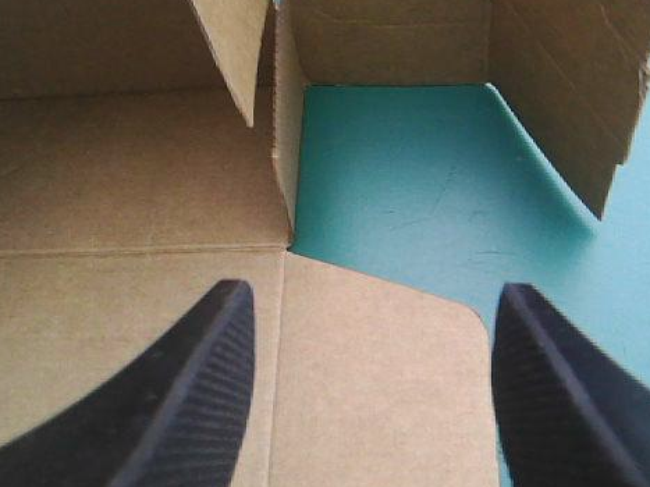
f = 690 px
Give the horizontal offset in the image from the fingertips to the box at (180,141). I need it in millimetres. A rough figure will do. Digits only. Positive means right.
-103
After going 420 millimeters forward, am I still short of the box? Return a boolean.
false
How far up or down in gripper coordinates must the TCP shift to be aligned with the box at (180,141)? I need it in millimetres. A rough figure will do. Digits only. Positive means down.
54
